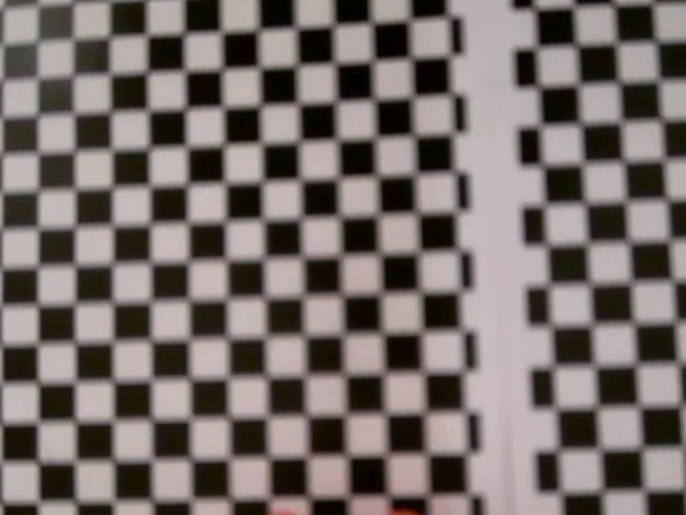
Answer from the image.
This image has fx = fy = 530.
Distance from the surface at 219,17 to the checkered mat at 182,235 (cm)?
=> 4.2 centimetres
I'm checking: the checkered mat at 182,235 further than 20 centimetres from the camera?
=> nope
I need the actual distance from the surface at 603,437 to the pale strip at 489,204, not the on-screen one. Measure in cm.
=> 4.6 centimetres
Work out how far the surface at 26,289 is from the surface at 53,378. Measure in cm.
=> 1.8 centimetres
What's the depth of the pale strip at 489,204 in this frame (cm)?
=> 9.8 centimetres
Give me the depth of the surface at 26,289. Measure in cm.
=> 10.4 centimetres
